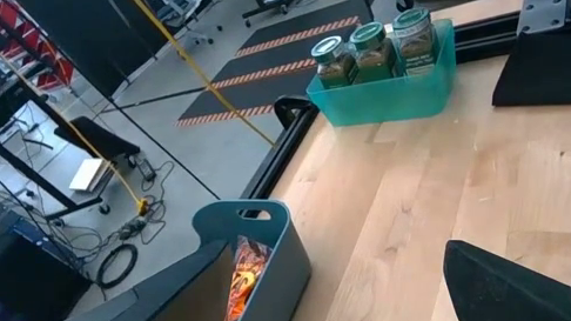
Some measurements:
How far does the camera sit from the green lid seen at <367, 38>?
A. 8.0 cm
B. 47.1 cm
C. 14.4 cm
D. 26.1 cm
Answer:
B
does the gripper need to shift right to line up with the green lid seen at <367, 38>
A. Yes
B. No
Answer:
A
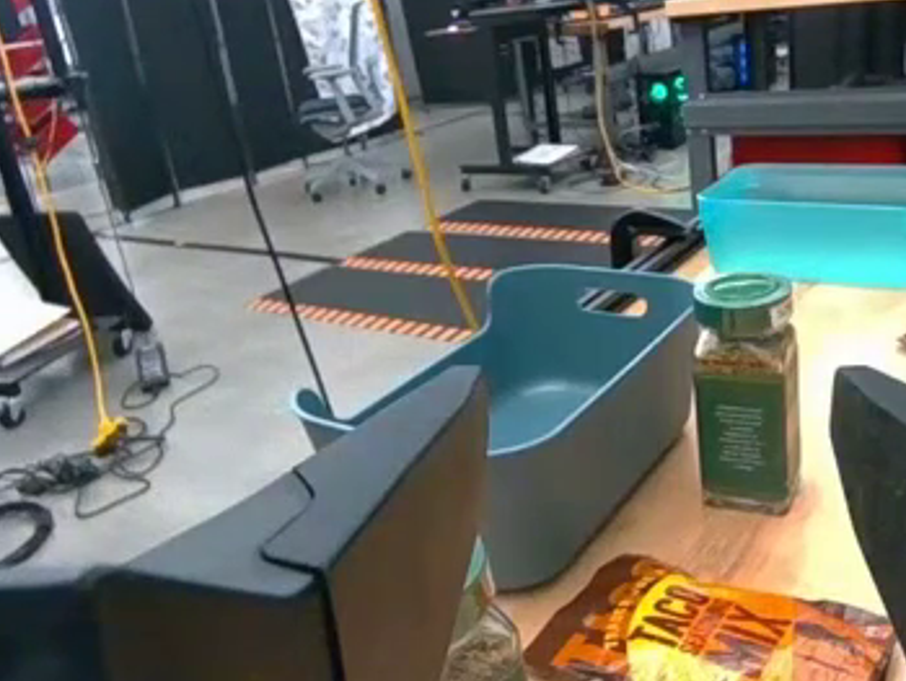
How far does the camera sit from the taco seasoning packet seen at <705, 653>?
A. 29.9 cm
B. 7.6 cm
C. 3.8 cm
D. 15.1 cm
Answer:
A
does the gripper need to shift right to line up with the taco seasoning packet seen at <705, 653>
A. No
B. Yes
Answer:
B
